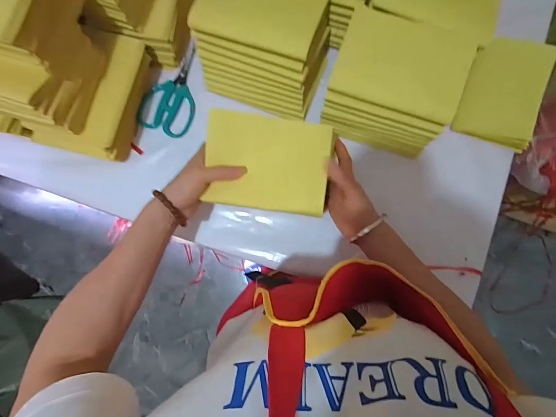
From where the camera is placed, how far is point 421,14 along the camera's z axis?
400 millimetres

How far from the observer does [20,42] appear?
31.9 centimetres

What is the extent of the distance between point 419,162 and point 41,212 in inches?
63.66

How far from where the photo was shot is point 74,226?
148.2 centimetres

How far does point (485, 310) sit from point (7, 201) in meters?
2.20

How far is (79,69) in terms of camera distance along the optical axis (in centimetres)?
40.5

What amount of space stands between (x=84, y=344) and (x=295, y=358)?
0.742 ft

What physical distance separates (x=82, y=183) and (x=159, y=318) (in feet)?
3.30

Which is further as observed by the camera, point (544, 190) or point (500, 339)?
point (500, 339)

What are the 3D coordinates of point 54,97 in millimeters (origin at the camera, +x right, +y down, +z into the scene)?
(-264, -132, 383)

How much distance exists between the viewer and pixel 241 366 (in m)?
0.21

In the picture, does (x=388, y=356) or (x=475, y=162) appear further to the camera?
(x=475, y=162)

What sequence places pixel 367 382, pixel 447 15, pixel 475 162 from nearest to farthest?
pixel 367 382 → pixel 447 15 → pixel 475 162

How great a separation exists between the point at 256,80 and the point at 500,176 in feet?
1.30

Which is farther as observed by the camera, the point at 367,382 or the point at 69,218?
the point at 69,218

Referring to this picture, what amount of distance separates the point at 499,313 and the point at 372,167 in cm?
125.9

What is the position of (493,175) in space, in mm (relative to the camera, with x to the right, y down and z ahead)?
(333, -52, 469)

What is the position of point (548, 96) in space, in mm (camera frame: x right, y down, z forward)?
(501, -207, 555)

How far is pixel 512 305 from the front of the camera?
4.392ft

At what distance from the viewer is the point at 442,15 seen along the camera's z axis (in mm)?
403

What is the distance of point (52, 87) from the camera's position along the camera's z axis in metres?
0.38

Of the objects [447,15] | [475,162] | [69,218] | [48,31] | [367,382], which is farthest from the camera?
[69,218]

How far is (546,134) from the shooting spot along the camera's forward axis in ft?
1.65
